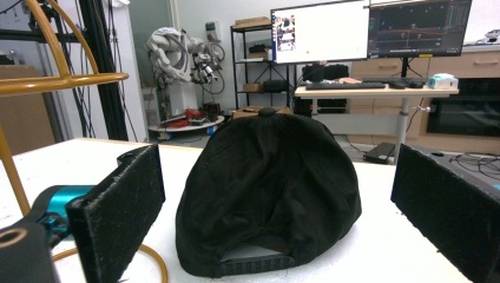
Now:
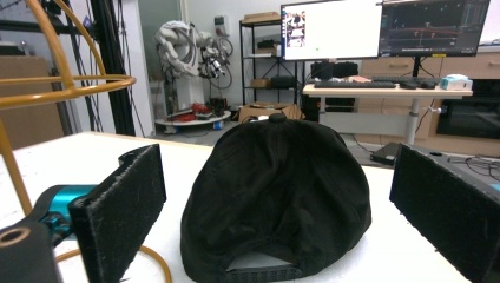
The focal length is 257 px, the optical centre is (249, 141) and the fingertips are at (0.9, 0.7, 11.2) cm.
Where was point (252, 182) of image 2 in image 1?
[244, 174]
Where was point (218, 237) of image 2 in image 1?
[212, 228]
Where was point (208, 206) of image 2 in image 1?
[201, 199]
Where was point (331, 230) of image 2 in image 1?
[322, 219]
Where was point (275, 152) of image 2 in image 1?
[265, 145]
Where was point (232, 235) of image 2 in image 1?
[226, 225]
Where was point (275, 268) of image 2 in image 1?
[269, 257]
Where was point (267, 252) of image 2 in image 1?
[260, 245]
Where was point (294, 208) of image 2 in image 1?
[285, 199]
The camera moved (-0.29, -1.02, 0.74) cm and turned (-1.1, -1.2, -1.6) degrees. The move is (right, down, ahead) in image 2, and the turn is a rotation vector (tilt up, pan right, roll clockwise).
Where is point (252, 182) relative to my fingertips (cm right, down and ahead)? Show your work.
Match in image 1: (244, 174)
Lens distortion: small
Corrected for the turn = (244, 174) rotated by (1.1, 1.2, 1.6) degrees = (249, 169)
Shift in y = 169 - 182 = -13 px
Pixels from centre = 169 - 141 = 28 px
Depth = (focal length * move down - pixels from centre * move ahead) / shift = (257 * (-1.02) - 28 * 0.74) / (-13) = (-262.14 - 20.72) / (-13) = -282.86 / (-13) = 21.8 cm
Right of the camera = (x - centre x) * depth / focal length = (252 - 249) * 21.8 / 257 = 0.3 cm
Down from the camera = (y - centre y) * depth / focal length = (182 - 141) * 21.8 / 257 = 3.5 cm
Offset = (right, down, depth) - fingertips = (0.3, 3.5, 21.8) - (0.9, 0.7, 11.2) = (-0.6, 2.8, 10.6) cm
Between the fingers? no
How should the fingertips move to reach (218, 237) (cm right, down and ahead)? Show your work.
Match in image 1: (212, 228)
Lens distortion: small
Corrected for the turn = (212, 228) rotated by (1.1, 1.2, 1.6) degrees = (215, 221)
Shift in y = 221 - 237 = -16 px
Pixels from centre = 221 - 141 = 80 px
Depth = (focal length * move down - pixels from centre * move ahead) / shift = (257 * (-1.02) - 80 * 0.74) / (-16) = (-262.14 - 59.2) / (-16) = -321.34 / (-16) = 20.1 cm
Right of the camera = (x - centre x) * depth / focal length = (218 - 249) * 20.1 / 257 = -2.4 cm
Down from the camera = (y - centre y) * depth / focal length = (237 - 141) * 20.1 / 257 = 7.5 cm
Offset = (right, down, depth) - fingertips = (-2.4, 7.5, 20.1) - (0.9, 0.7, 11.2) = (-3.3, 6.8, 8.9) cm
Between the fingers? no
